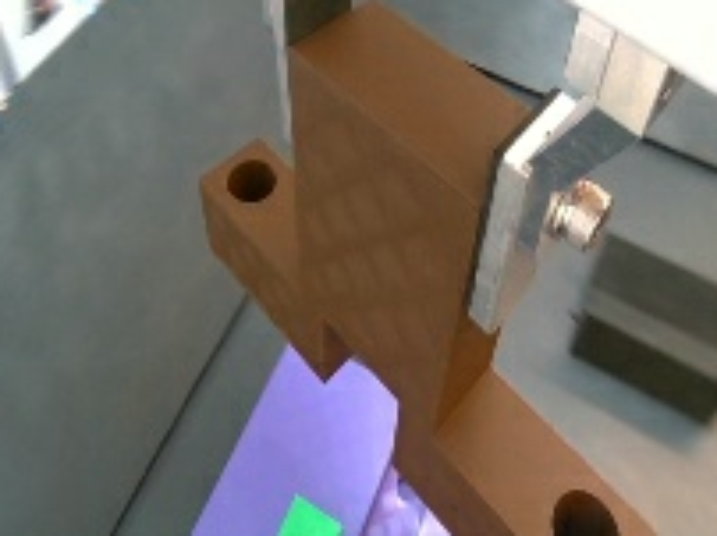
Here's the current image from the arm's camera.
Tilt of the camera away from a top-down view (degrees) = 40 degrees
